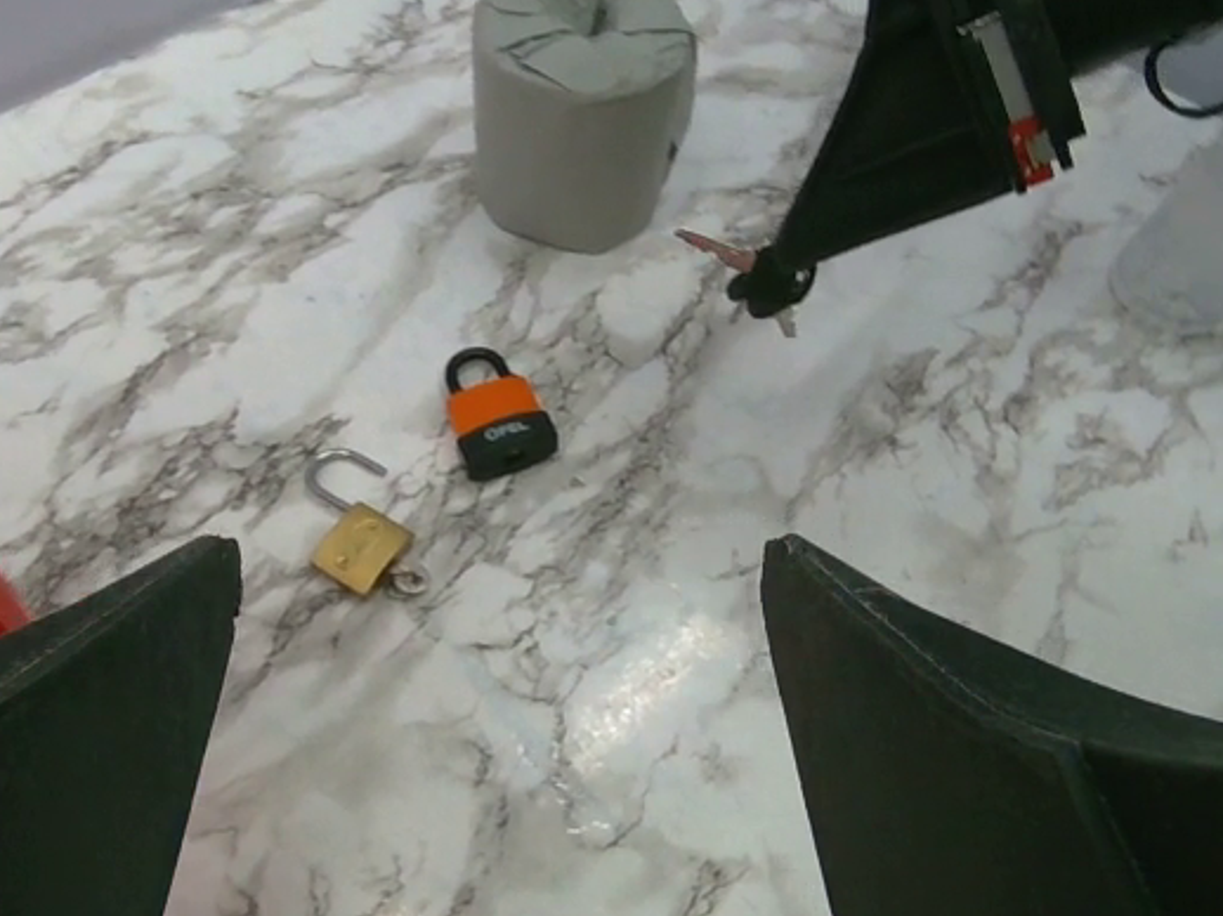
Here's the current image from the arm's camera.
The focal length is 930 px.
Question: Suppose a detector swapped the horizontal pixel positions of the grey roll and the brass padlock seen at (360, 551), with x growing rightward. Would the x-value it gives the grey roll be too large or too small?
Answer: too small

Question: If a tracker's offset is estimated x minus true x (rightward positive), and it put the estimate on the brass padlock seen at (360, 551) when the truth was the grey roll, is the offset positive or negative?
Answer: negative

